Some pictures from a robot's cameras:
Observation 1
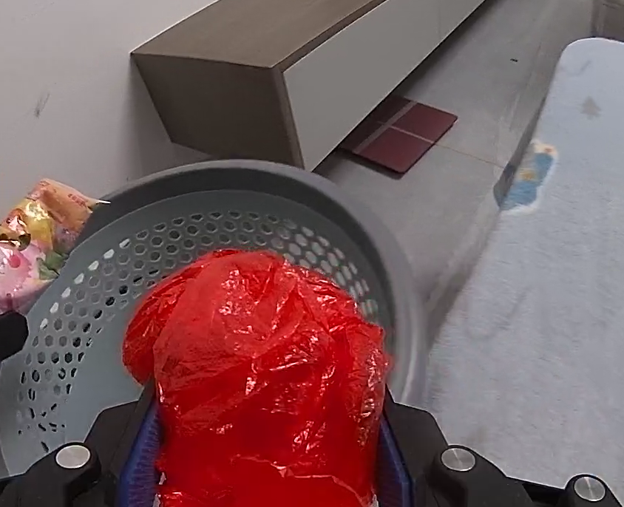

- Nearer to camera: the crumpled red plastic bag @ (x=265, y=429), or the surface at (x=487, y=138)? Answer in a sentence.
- The closer one is the crumpled red plastic bag @ (x=265, y=429).
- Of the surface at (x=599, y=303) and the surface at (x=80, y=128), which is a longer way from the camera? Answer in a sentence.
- The surface at (x=80, y=128) lies farther out.
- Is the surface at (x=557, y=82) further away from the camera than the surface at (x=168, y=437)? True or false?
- true
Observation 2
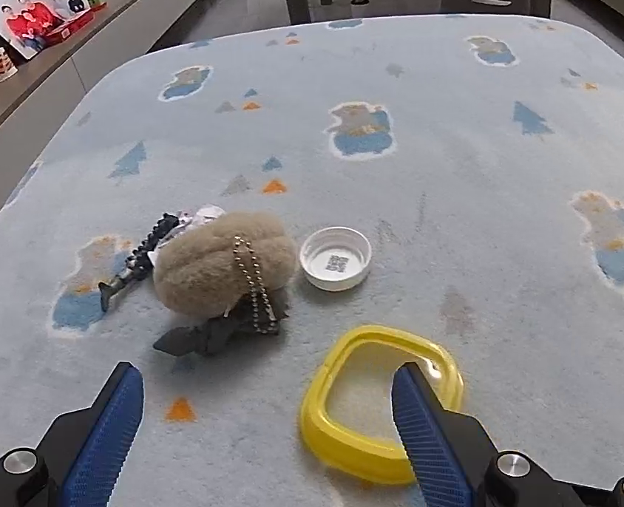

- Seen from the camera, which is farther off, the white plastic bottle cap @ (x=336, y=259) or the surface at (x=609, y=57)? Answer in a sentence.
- The surface at (x=609, y=57) is the more distant one.
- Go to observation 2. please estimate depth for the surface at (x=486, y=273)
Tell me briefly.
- Approximately 248 millimetres.
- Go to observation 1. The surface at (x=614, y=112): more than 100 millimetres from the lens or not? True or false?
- true
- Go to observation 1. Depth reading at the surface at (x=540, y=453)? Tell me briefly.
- 168 millimetres.
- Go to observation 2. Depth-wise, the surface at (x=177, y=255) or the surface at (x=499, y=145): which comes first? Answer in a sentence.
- The surface at (x=177, y=255) is closer.
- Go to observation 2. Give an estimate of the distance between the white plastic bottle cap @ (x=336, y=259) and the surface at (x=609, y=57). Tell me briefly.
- Roughly 469 millimetres in a straight line.
